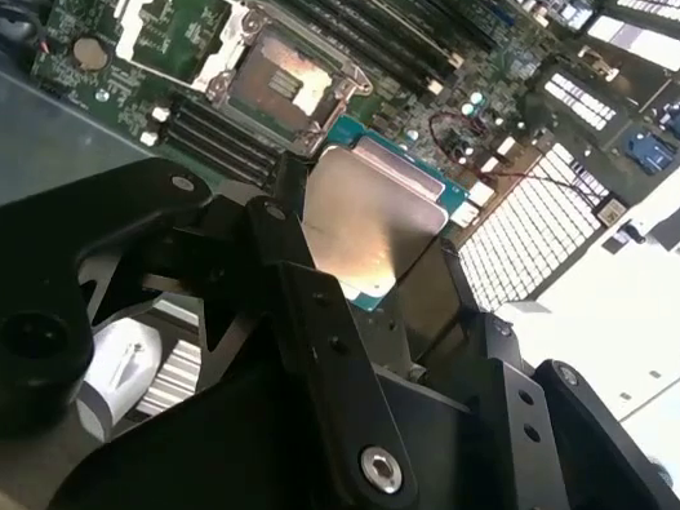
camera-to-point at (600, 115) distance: 26.8 centimetres
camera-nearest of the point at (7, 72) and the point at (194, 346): the point at (7, 72)
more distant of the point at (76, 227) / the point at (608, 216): the point at (608, 216)
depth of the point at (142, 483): 5.8 centimetres
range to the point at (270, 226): 10.4 centimetres
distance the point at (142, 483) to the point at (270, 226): 5.6 centimetres
